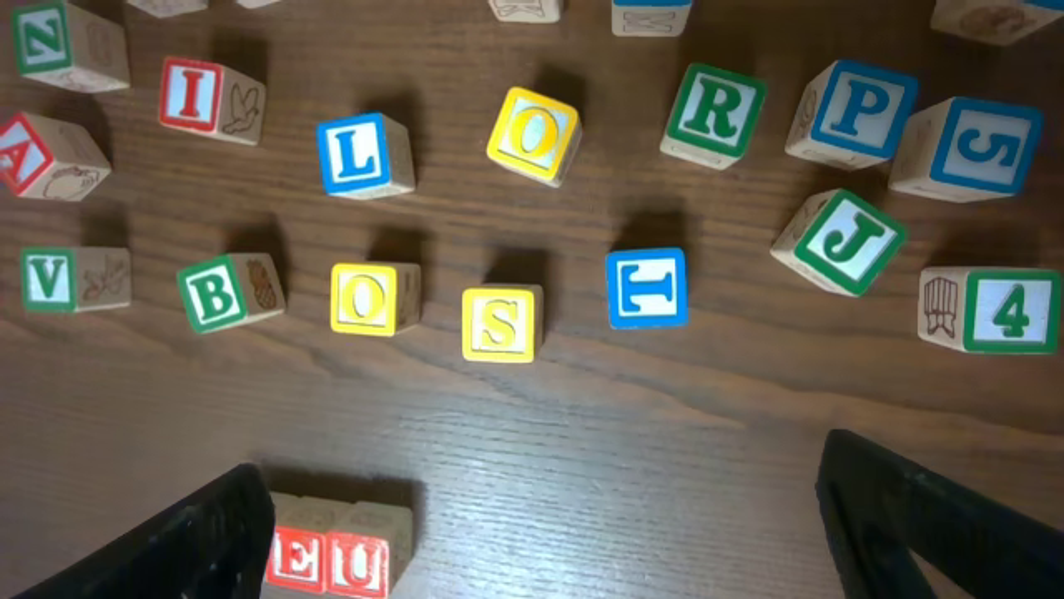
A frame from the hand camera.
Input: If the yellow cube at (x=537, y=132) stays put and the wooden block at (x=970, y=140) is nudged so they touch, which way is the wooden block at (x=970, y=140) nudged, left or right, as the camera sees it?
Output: left
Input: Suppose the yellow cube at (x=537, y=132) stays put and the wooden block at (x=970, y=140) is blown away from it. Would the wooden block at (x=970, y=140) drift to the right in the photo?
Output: yes
